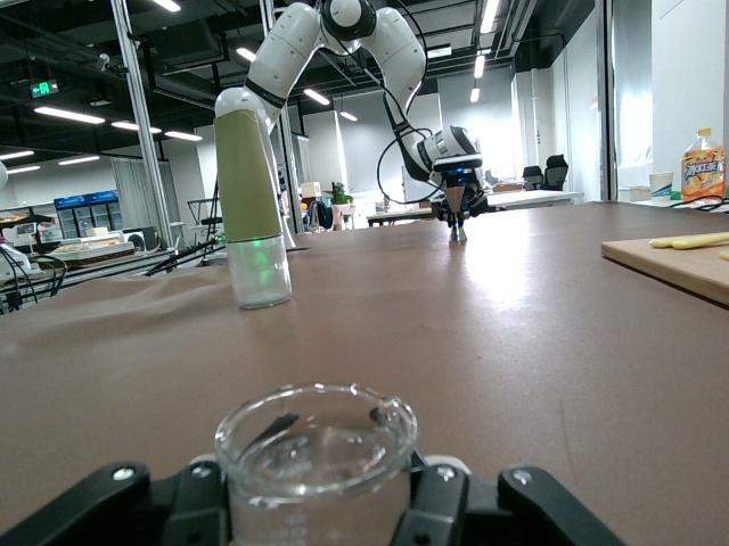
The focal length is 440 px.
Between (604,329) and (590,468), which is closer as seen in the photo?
(590,468)

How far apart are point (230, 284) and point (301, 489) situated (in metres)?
0.647

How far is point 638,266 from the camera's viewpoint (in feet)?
1.590

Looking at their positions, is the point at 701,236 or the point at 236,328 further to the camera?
the point at 701,236

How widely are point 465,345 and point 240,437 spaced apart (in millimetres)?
225

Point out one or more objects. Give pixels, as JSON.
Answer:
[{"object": "small clear glass cup", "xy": [316, 455]}]

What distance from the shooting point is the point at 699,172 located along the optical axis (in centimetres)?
119.3

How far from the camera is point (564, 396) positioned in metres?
0.234

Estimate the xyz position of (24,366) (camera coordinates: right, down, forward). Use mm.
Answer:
(-315, 84, 401)

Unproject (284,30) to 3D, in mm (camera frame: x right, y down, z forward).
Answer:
(-177, -520, 928)

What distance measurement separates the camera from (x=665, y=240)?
1.682 ft

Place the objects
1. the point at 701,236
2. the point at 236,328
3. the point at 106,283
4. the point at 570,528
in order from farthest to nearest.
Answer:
the point at 106,283, the point at 701,236, the point at 236,328, the point at 570,528

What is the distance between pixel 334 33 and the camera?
3.028ft

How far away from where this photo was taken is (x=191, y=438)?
0.237 metres

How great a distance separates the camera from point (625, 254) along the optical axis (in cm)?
51.8

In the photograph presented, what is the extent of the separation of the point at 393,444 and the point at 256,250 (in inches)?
16.59

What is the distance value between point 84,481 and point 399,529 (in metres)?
0.077

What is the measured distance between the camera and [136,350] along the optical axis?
0.414m
